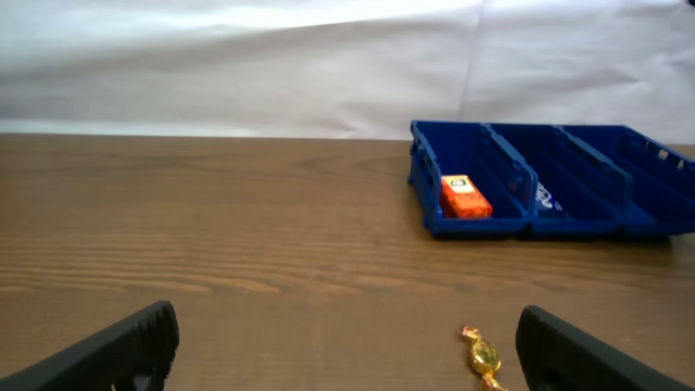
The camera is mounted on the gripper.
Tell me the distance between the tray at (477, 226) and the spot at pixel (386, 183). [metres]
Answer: 0.153
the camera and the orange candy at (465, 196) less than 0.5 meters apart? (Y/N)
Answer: Y
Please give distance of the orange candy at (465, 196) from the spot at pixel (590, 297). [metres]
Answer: 0.145
